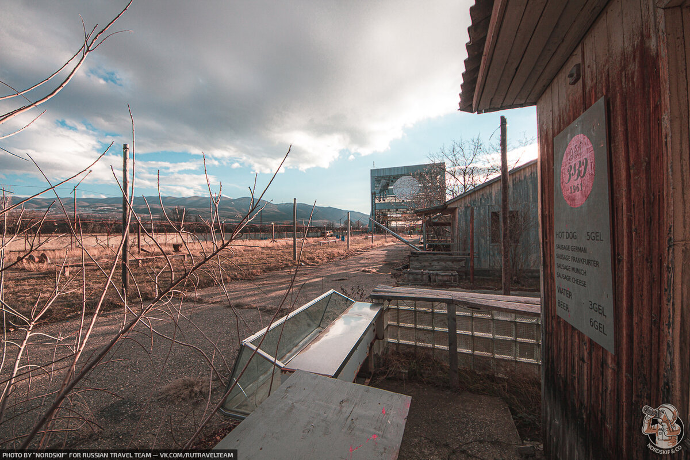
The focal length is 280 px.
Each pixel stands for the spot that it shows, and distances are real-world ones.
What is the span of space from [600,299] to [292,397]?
167cm

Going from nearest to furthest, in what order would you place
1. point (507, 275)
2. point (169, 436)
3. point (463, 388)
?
point (169, 436) < point (463, 388) < point (507, 275)

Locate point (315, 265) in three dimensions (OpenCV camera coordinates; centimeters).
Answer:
(-153, 190, 1468)

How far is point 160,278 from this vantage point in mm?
9336

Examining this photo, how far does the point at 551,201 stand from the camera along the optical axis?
86.5 inches

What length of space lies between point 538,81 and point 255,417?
2.99m

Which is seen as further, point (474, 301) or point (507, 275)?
point (507, 275)

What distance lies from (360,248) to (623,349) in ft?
80.5

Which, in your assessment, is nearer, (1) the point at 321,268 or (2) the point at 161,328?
(2) the point at 161,328

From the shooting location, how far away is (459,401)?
3254mm

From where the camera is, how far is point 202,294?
8.24 metres

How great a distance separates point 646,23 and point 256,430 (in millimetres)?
2354

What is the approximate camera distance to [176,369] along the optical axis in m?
3.92

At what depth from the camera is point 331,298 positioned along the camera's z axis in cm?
412

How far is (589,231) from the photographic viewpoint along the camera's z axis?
159cm

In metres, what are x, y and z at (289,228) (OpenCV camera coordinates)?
(-8.32, -0.22, 41.69)

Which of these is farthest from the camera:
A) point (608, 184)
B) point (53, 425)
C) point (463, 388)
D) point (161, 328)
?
point (161, 328)

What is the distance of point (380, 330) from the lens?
376cm

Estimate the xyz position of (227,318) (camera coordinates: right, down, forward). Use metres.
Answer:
(-2.52, 1.90, 5.99)

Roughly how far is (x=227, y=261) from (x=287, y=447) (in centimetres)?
122

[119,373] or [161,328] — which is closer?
[119,373]

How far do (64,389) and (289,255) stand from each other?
1656 centimetres

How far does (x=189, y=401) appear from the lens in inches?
125
